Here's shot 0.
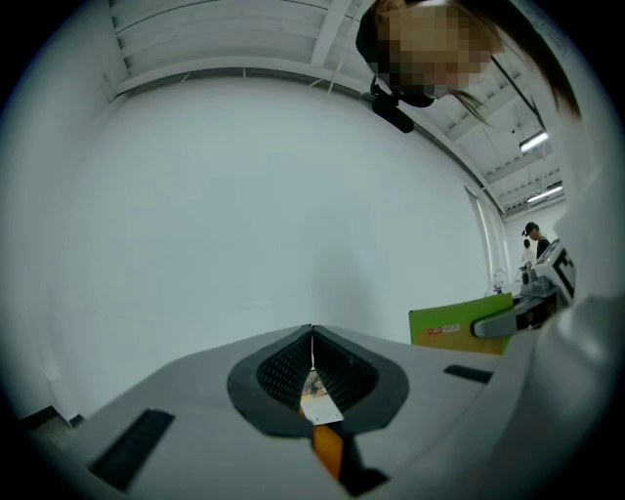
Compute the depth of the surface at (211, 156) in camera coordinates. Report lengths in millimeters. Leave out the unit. 522
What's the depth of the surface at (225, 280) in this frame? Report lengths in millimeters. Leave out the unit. 448
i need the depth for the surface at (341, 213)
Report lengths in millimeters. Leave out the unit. 641
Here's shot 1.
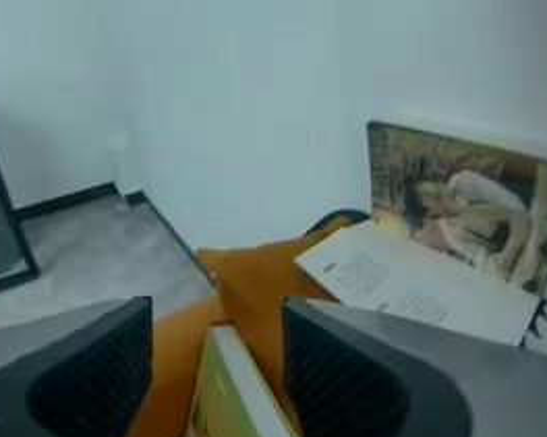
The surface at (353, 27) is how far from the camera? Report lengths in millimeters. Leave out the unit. 341
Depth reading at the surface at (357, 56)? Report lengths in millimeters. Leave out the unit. 357
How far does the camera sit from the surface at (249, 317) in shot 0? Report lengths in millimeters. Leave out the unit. 444
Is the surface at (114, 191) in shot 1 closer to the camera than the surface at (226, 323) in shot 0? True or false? false
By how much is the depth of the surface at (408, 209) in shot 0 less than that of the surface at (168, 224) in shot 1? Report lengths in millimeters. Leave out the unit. 674
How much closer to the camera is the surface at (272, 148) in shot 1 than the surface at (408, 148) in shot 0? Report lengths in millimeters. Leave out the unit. 485
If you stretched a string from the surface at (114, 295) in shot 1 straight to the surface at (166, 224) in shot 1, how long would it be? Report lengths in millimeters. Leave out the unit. 432
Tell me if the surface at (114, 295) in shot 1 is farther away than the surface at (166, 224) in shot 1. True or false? false
